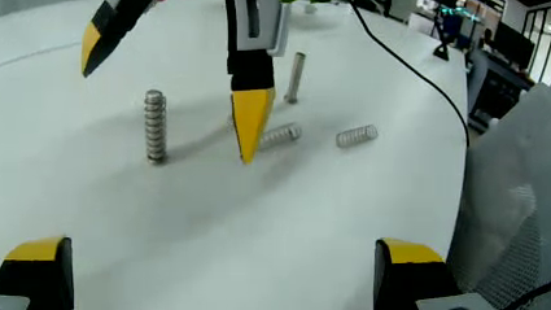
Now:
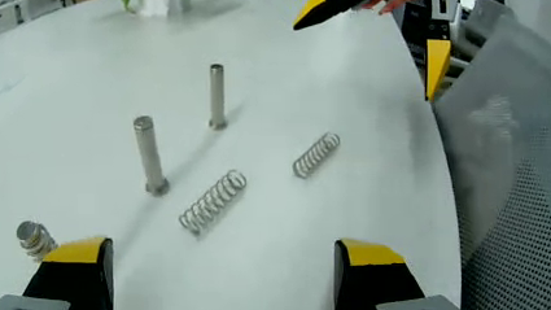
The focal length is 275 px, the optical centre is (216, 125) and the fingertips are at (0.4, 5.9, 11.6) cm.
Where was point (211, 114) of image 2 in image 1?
[287, 90]
